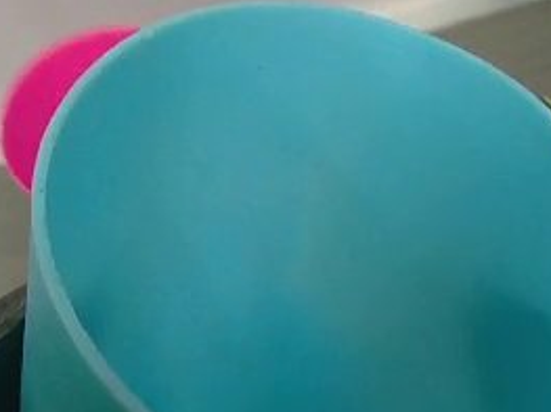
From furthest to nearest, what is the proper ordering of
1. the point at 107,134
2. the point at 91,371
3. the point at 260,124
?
the point at 260,124
the point at 107,134
the point at 91,371

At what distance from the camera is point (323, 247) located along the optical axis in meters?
0.147

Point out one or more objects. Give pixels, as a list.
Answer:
- teal plastic wine glass [332, 316]

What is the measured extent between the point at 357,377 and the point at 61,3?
34.1cm

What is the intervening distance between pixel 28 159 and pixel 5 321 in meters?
0.189

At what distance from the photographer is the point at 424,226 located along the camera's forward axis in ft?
0.455

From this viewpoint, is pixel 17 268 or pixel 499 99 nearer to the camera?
pixel 499 99

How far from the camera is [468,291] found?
134mm

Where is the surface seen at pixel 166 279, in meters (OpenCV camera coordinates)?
(-0.018, 0.012, 0.139)

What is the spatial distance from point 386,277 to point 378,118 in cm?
2.9

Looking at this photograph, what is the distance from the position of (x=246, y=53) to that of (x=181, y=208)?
0.088ft

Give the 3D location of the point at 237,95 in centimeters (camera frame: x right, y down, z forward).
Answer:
(-0.6, -1.7, 12.9)

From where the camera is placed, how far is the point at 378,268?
14.5 cm

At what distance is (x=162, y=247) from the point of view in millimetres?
134

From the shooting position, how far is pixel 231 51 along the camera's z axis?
0.407 ft

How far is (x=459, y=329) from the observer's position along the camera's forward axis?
136mm

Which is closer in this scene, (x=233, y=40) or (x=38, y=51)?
(x=233, y=40)

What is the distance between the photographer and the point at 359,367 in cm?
15.3
